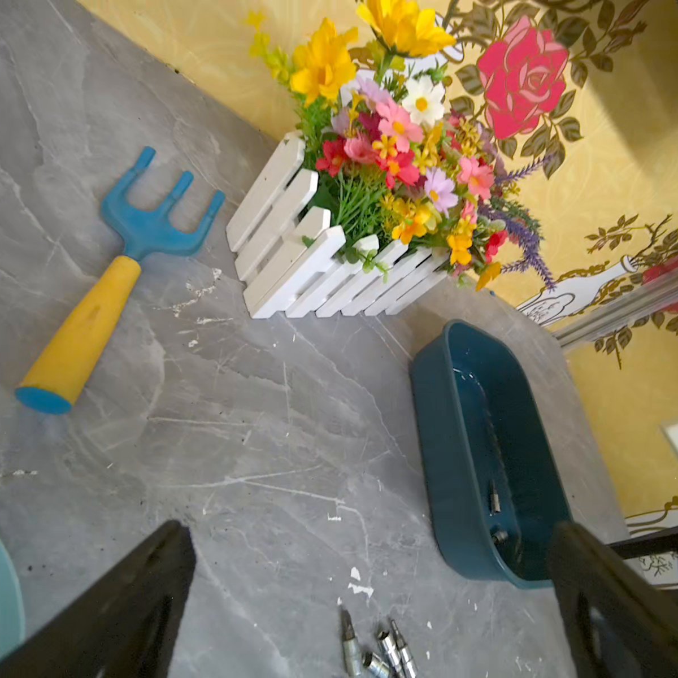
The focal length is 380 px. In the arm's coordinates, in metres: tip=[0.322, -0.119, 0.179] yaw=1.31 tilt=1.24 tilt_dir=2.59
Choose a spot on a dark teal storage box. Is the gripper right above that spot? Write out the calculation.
Dark teal storage box: at (477, 417)
Where the gripper would land: (154, 598)
Gap right in the picture: about 0.323 m
Gap up in the picture: about 0.194 m
Picture right, in the arm's axes = (cos(yaw), sin(yaw)) = (cos(1.31), sin(1.31)) = (0.258, 0.966)
Picture up, in the arm's axes = (-sin(yaw), cos(yaw)) = (-0.966, 0.258)
Move = gap right * picture right + gap up * picture up = 0.323 * (0.258, 0.966) + 0.194 * (-0.966, 0.258) = (-0.104, 0.362) m
Goal = tip + move = (0.322, -0.119) + (-0.104, 0.362) = (0.218, 0.243) m
Length of the move = sqrt((-0.104)^2 + 0.362^2) = 0.377 m
Lined up (within 0.02 m)? 0.377 >= 0.02, so no
